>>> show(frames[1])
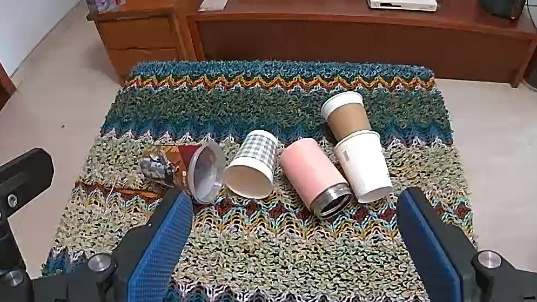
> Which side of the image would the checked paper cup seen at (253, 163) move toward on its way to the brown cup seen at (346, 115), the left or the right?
right
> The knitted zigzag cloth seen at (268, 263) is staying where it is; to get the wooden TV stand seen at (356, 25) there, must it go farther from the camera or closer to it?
closer
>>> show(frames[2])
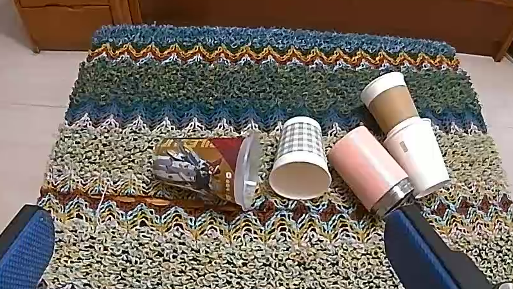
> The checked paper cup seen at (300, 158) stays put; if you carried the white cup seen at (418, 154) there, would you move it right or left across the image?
left
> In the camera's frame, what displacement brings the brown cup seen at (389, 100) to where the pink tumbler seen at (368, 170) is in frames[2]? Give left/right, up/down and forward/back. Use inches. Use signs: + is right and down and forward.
(-2.2, +3.1, -2.5)
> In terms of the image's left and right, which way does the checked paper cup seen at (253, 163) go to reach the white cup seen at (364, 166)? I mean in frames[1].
right
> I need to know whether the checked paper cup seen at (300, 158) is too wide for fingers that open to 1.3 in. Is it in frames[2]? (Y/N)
Y
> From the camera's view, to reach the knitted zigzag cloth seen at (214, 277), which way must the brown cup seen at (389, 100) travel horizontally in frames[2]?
left
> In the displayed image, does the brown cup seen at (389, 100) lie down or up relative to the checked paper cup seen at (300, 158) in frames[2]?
up
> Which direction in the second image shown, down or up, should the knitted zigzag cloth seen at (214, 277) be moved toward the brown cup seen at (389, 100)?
up
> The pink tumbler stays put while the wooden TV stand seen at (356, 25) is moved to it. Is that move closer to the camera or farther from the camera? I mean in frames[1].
closer
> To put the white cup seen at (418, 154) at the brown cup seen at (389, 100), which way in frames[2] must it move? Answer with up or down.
up
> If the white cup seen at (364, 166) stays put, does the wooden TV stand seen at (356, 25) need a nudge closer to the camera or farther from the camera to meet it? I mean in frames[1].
closer
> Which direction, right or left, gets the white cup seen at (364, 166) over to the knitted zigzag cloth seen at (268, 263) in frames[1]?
left
